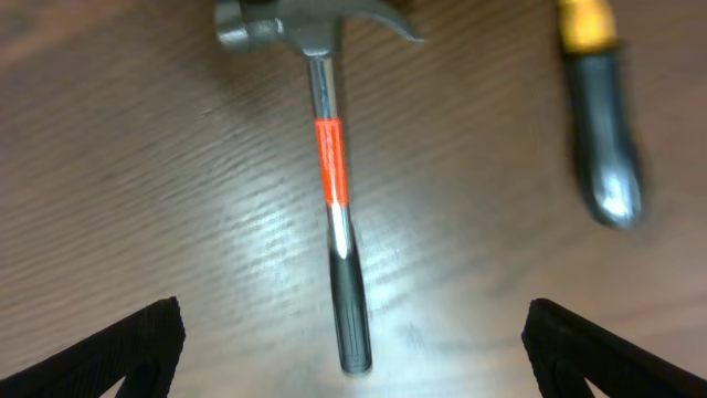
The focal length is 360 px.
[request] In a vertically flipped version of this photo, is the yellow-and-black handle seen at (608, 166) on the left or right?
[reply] Right.
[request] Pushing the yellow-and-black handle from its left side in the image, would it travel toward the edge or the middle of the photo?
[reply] The edge.
